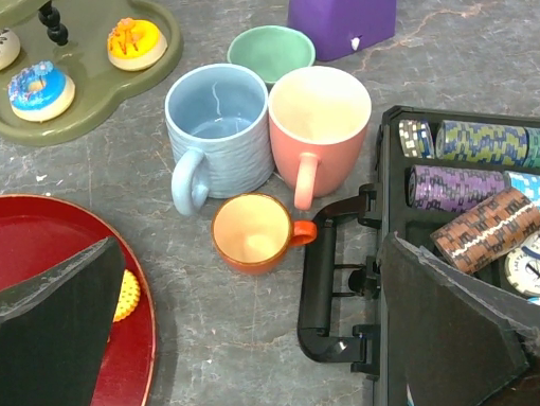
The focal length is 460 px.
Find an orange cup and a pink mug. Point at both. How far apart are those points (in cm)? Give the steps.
Orange cup: pixel (255, 232), depth ≈ 36.4 cm
Pink mug: pixel (321, 105), depth ≈ 39.0 cm
Difference in the image plane ≈ 12.0 cm
Depth difference = 39.0 - 36.4 = 2.6 cm
Straight-line distance = √(difference in the image plane² + depth difference²) = √(12.0² + 2.6²) = 12.3 cm
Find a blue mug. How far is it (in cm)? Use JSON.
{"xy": [215, 105], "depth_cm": 44.3}
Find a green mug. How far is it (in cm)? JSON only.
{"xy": [271, 49], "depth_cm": 49.2}
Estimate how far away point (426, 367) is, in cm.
10.9
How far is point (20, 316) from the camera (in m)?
0.084
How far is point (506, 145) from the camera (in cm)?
38.1
